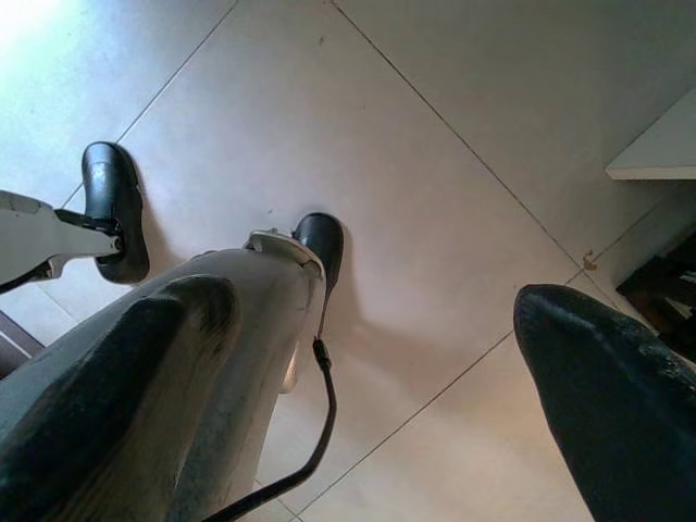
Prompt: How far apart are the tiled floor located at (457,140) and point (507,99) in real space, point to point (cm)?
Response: Roughly 8.1 cm.

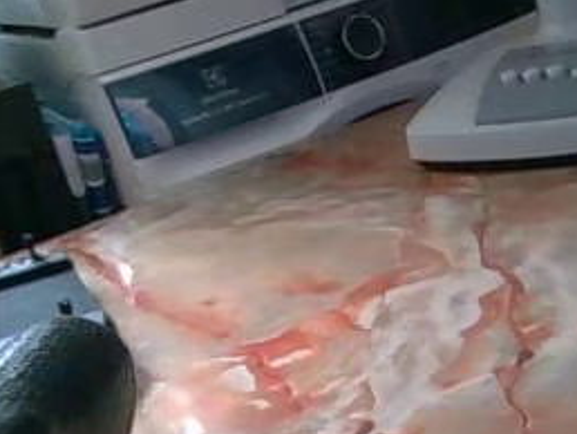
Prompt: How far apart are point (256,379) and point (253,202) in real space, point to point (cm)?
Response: Roughly 30.9 cm.

